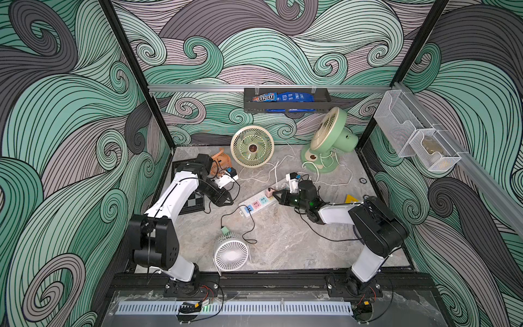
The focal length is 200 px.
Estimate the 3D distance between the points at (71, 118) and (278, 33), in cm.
78.2
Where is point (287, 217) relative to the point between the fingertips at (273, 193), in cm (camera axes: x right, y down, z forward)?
7.0, 11.8, 0.8
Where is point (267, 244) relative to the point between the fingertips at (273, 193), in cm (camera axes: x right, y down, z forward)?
-3.0, 21.2, -6.9
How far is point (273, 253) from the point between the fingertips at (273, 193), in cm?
25.5
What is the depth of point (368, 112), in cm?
109.5
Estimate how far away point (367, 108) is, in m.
1.072
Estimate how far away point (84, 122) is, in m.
0.644
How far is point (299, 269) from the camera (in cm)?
80.2
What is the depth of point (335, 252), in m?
0.830
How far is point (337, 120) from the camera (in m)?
0.873
